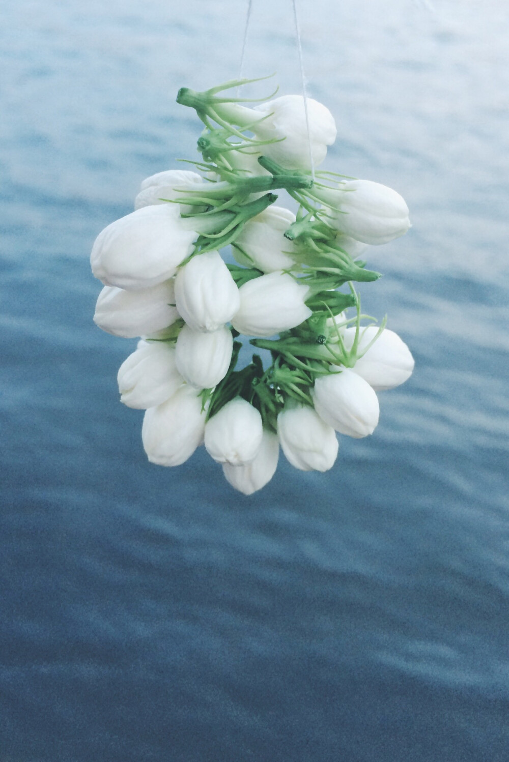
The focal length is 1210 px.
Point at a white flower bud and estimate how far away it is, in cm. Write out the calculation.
Pixel: (142, 247)
Endpoints: (93, 272), (185, 226)
Apparent size = sqrt((185 - 93)^2 + (272 - 226)^2) = 103 px
Actual size ≈ 1.5 cm
Distance from the camera = focal length * actual size / apparent size = 1210 * 1.5 / 103 = 17.6 cm
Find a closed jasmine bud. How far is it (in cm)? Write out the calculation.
Pixel: (273, 123)
Endpoints: (178, 93), (331, 143)
Apparent size = sqrt((331 - 178)^2 + (143 - 93)^2) = 161 px
Actual size ≈ 2.4 cm
Distance from the camera = focal length * actual size / apparent size = 1210 * 2.4 / 161 = 18.0 cm
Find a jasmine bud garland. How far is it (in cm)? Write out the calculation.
Pixel: (252, 293)
Endpoints: (246, 80), (249, 491)
Apparent size = sqrt((249 - 246)^2 + (491 - 80)^2) = 411 px
Actual size ≈ 6.3 cm
Distance from the camera = focal length * actual size / apparent size = 1210 * 6.3 / 411 = 18.5 cm
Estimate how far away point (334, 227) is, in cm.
18.6
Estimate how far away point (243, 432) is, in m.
0.194
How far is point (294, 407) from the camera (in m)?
0.198
